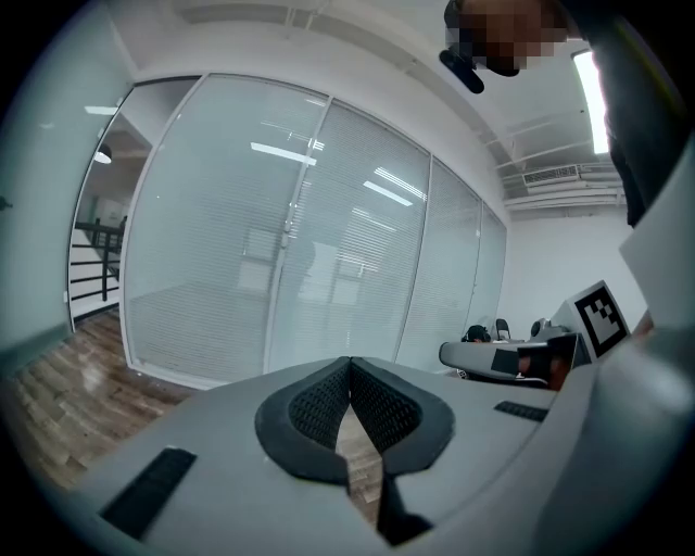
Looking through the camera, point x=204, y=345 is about 82.3 centimeters away.
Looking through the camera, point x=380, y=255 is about 126.1 centimeters away.
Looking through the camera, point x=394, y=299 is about 135.3 centimeters away.
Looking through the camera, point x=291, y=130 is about 89.4 centimeters away.
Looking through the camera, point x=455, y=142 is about 158.1 centimeters away.
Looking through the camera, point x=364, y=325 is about 126.0 centimeters away.
